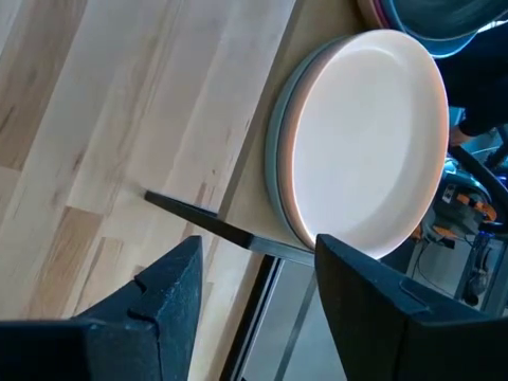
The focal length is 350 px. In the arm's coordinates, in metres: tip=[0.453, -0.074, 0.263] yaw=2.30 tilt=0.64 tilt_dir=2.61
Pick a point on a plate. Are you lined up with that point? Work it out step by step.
Plate: at (364, 141)
Going straight down, the gripper lands at: (79, 169)
Gap right in the picture ≈ 0.196 m
Gap up in the picture ≈ 0.027 m
Picture right, in the arm's axes = (cos(yaw), sin(yaw)) = (cos(2.30), sin(2.30)) = (-0.666, 0.746)
Picture up, in the arm's axes = (-sin(yaw), cos(yaw)) = (-0.746, -0.666)
Move = gap right · picture right + gap up · picture up = 0.196 · (-0.666, 0.746) + 0.027 · (-0.746, -0.666) = (-0.151, 0.128) m
Goal = tip + move = (0.453, -0.074) + (-0.151, 0.128) = (0.302, 0.054) m
Length of the move = √((-0.151)² + 0.128²) = 0.198 m
Lined up (within 0.02 m)? 0.198 ≥ 0.02, so no
